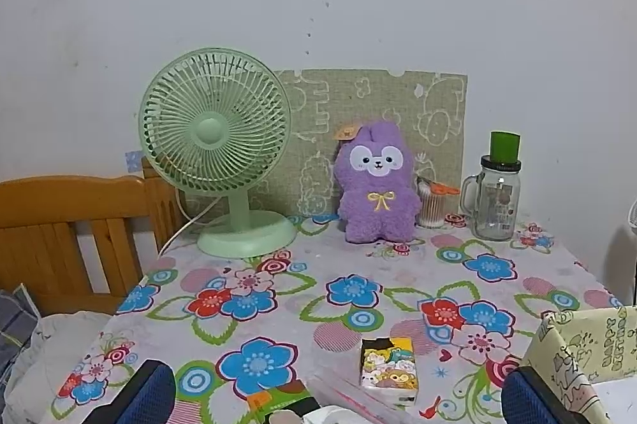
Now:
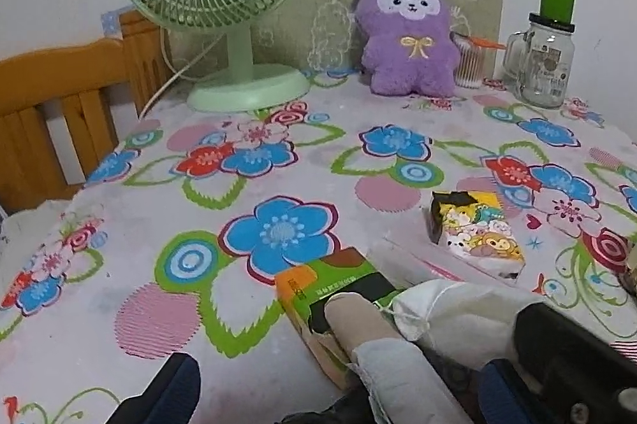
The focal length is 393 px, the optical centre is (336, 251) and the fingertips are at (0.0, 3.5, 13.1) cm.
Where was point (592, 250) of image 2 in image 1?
[491, 374]
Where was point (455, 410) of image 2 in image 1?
out of view
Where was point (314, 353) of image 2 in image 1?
out of view
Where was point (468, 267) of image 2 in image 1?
[366, 396]
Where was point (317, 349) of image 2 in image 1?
out of view
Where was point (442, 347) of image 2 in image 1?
out of view
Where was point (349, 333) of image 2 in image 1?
out of view
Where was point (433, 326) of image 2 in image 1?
out of view
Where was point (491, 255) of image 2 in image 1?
[391, 386]
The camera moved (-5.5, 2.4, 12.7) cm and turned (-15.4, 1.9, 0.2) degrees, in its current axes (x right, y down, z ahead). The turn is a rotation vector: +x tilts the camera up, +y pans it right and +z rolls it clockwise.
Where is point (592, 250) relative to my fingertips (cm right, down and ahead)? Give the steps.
In image 1: (491, 374)
Lens distortion: too large to triangulate
Depth ≈ 25.9 cm
Right of the camera ≈ 19.8 cm
Down from the camera ≈ -0.1 cm
Offset = (right, down, depth) − fingertips = (19.8, -0.1, 25.9) − (0.0, 3.5, 13.1) = (19.8, -3.6, 12.8) cm
Between the fingers? no
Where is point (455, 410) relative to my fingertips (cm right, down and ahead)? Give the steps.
In image 1: out of view, so can't triangulate
Depth ≈ 12.0 cm
Right of the camera ≈ 4.0 cm
Down from the camera ≈ 5.4 cm
Offset = (right, down, depth) − fingertips = (4.0, 5.4, 12.0) − (0.0, 3.5, 13.1) = (4.0, 1.9, -1.1) cm
Between the fingers? maybe
